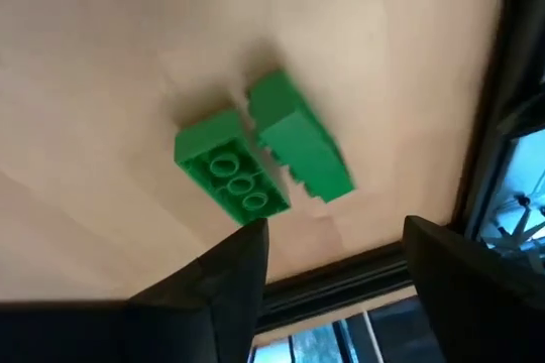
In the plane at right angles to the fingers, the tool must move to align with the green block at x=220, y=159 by 5.1 cm to the left and 1.1 cm up.
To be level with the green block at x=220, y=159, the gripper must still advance 5.5 cm.
